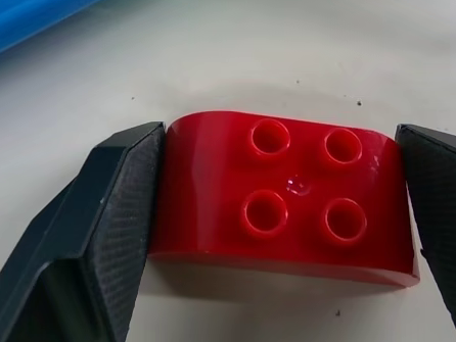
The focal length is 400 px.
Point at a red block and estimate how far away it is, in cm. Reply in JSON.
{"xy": [284, 195], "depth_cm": 8.2}
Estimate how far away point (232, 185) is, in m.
0.082
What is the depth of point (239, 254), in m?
0.077
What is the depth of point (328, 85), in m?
0.122
